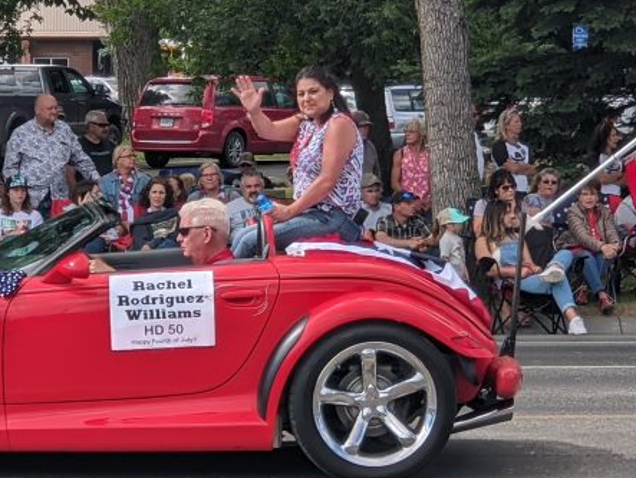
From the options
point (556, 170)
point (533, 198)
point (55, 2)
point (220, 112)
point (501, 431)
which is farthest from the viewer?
point (220, 112)

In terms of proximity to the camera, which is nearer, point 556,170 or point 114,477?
point 114,477

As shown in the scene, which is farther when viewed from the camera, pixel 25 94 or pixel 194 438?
pixel 25 94

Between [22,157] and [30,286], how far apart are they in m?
9.94

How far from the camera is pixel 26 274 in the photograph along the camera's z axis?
935cm

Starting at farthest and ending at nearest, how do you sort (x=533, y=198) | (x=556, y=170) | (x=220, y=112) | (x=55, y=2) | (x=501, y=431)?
(x=220, y=112)
(x=55, y=2)
(x=556, y=170)
(x=533, y=198)
(x=501, y=431)

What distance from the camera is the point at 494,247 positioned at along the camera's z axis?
17.8 m

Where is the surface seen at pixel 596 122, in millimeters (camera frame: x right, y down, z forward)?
(3362, -1407, 23011)

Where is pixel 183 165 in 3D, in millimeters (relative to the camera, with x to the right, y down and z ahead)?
(-2750, -1492, 38485)

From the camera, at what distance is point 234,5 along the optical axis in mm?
28746

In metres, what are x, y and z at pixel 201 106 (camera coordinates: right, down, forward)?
(-2.32, -2.64, 37.69)

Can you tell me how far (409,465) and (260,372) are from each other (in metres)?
0.88

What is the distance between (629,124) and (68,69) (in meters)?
20.7

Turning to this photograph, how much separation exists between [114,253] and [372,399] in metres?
1.51

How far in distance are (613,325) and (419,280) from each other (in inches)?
356

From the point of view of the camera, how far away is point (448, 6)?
20425 mm

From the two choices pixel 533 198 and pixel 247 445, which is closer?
pixel 247 445

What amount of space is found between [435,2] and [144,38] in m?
19.1

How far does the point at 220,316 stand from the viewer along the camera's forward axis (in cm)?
932

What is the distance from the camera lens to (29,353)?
9.22 meters

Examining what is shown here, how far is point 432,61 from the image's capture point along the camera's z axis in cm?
2034

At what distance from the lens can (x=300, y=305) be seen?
936 centimetres

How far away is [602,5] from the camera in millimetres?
22301
